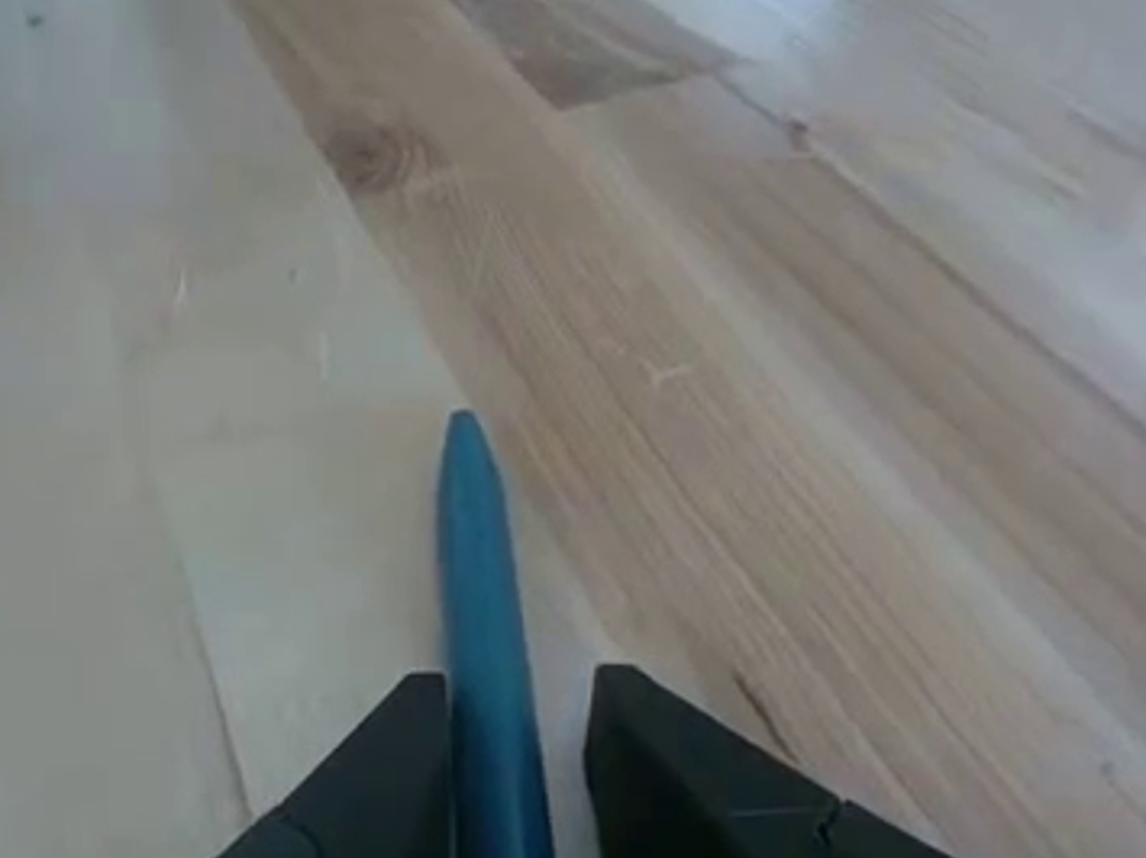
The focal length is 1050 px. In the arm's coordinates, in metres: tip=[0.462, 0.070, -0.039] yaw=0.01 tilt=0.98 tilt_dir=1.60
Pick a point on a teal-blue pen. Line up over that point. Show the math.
Teal-blue pen: pixel (489, 704)
Where the gripper would land: (526, 710)
Error right in the picture ≈ -0.005 m
Error up in the picture ≈ -0.013 m
Picture right, in the arm's axes = (cos(yaw), sin(yaw)) = (cos(0.01), sin(0.01)) = (1.000, 0.010)
Picture up, in the arm's axes = (-sin(yaw), cos(yaw)) = (-0.010, 1.000)
Move = error right × picture right + error up × picture up = -0.005 × (1.000, 0.010) + (-0.013) × (-0.010, 1.000) = (-0.005, -0.013) m
New position = tip + move = (0.462, 0.070) + (-0.005, -0.013) = (0.457, 0.057) m
Distance to move = √((-0.005)² + (-0.013)²) = 0.014 m
Lined up already (within 0.02 m)? 0.014 < 0.02, so yes
